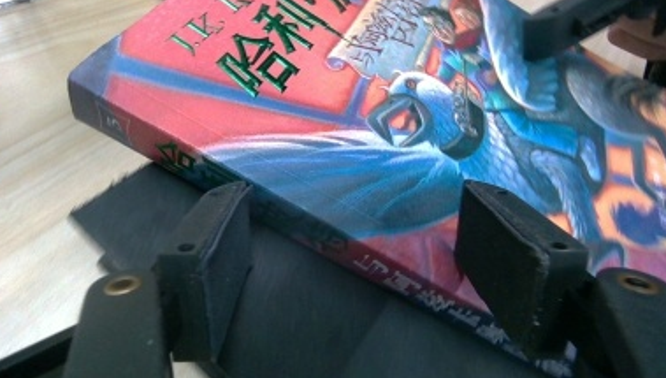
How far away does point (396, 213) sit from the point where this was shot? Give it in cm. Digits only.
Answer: 9.7
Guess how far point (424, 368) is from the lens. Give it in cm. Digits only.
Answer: 10.6
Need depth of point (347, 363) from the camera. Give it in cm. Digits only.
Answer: 10.1
